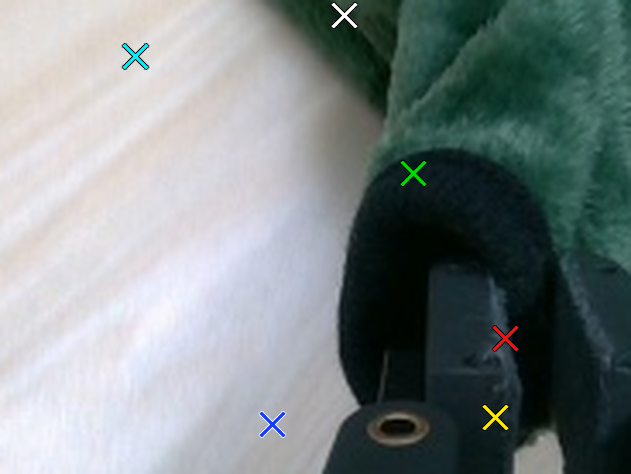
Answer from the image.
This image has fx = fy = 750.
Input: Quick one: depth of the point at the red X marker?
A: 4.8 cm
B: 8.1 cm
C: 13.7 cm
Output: B
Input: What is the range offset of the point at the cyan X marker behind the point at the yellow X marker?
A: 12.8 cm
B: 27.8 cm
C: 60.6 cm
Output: A
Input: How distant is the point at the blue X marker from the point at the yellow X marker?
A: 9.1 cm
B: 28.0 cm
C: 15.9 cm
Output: A
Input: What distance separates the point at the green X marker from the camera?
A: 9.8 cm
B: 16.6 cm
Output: A
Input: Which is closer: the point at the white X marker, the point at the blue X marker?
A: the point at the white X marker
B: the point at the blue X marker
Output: B
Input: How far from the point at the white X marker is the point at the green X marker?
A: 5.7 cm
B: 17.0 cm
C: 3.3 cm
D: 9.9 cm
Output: D
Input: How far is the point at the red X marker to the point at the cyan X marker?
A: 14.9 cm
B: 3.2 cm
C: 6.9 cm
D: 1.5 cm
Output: A
